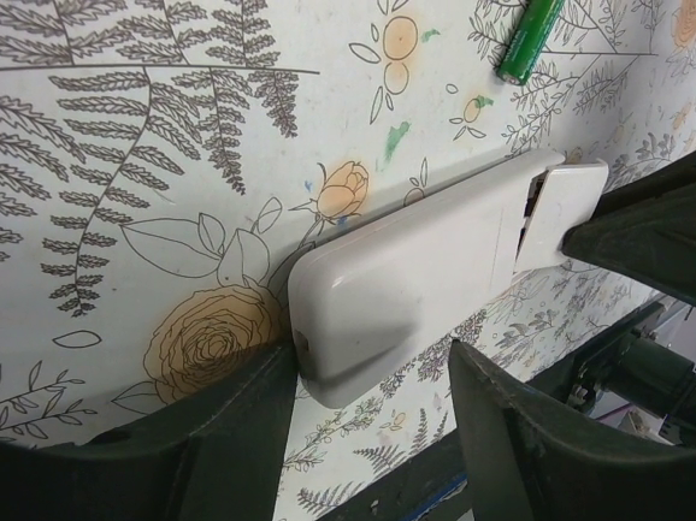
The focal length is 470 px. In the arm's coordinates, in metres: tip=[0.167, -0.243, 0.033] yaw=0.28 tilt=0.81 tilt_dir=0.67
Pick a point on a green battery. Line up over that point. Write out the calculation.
Green battery: at (536, 24)
Going straight down, the gripper lands at: (371, 350)
Error right in the image ≈ 0.079 m
Error up in the image ≈ 0.087 m
Image right, in the arm's axes = (cos(yaw), sin(yaw)) = (cos(0.28), sin(0.28)) = (0.961, 0.276)
Image up, in the arm's axes = (-sin(yaw), cos(yaw)) = (-0.276, 0.961)
Move = error right * image right + error up * image up = 0.079 * (0.961, 0.276) + 0.087 * (-0.276, 0.961) = (0.052, 0.105) m
Goal = tip + move = (0.167, -0.243) + (0.052, 0.105) = (0.219, -0.138) m
Distance to move = sqrt(0.052^2 + 0.105^2) = 0.117 m
Lined up before moving (within 0.02 m)? 0.117 >= 0.02, so no
